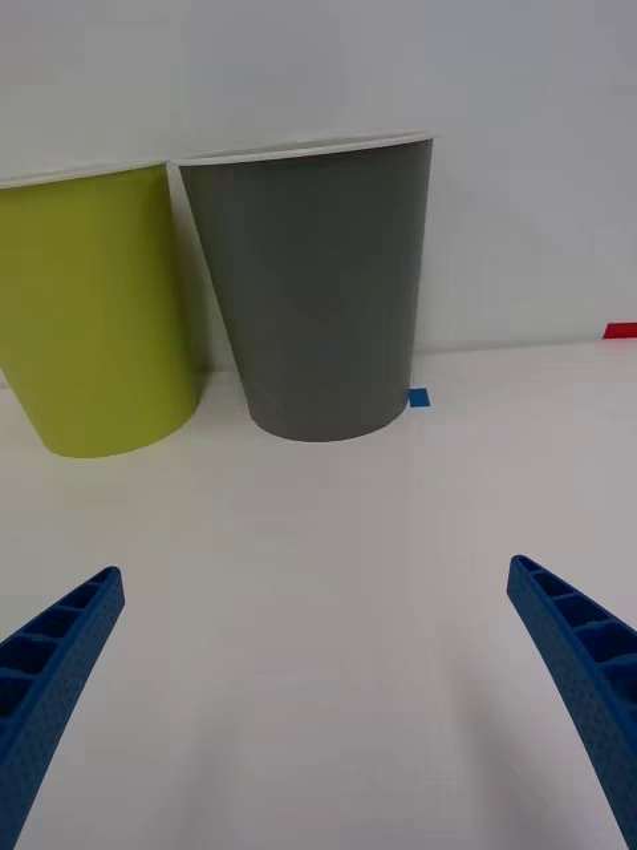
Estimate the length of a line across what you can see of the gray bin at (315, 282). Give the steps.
Real span ≈ 22.8 cm
Opposite edges: (305, 147), (336, 439)
Span in pixels = √((336 − 305)² + (439 − 147)²) = 294 px
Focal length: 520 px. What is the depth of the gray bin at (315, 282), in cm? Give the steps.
Depth = focal length × real span ÷ span in pixels = 520 × 22.8 ÷ 294 = 40.3 cm
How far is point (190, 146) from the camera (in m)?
0.50
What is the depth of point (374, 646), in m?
0.28
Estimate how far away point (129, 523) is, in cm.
38.4
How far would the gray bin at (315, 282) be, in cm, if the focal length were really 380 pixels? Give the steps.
Depth = focal length × real span ÷ span in pixels = 380 × 22.8 ÷ 294 = 29.5 cm
